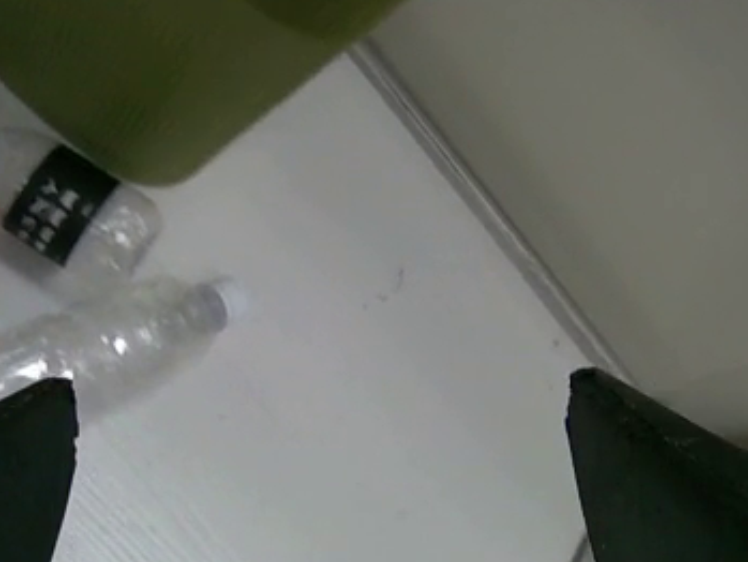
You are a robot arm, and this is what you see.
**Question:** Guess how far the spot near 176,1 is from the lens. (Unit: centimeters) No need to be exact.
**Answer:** I'd say 42 centimetres.

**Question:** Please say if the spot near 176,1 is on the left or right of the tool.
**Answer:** Left, judging by the image.

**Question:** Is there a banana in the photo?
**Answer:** No, there isn't.

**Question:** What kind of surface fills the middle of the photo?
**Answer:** It is a plain white, flat surface with a few small dark marks.

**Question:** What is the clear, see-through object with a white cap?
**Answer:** It is a clear plastic bottle.

